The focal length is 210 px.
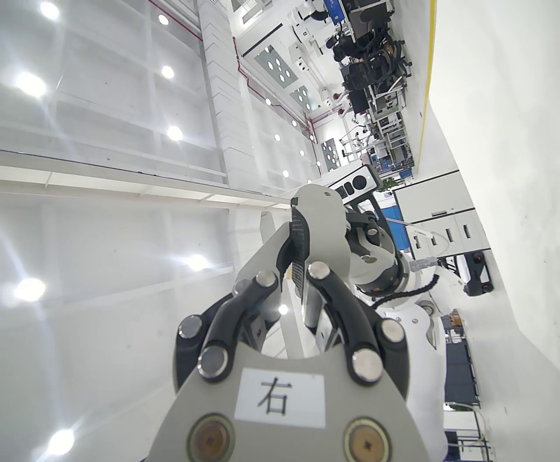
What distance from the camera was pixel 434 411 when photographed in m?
0.32

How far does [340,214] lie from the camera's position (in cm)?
15.0

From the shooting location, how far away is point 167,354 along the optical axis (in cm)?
261.5

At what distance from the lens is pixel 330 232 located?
0.14m

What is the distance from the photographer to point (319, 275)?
10.7 centimetres

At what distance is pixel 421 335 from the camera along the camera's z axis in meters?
0.34

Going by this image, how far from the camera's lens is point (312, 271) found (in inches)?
4.32

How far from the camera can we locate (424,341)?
1.120 ft

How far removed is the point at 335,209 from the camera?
15.3 cm
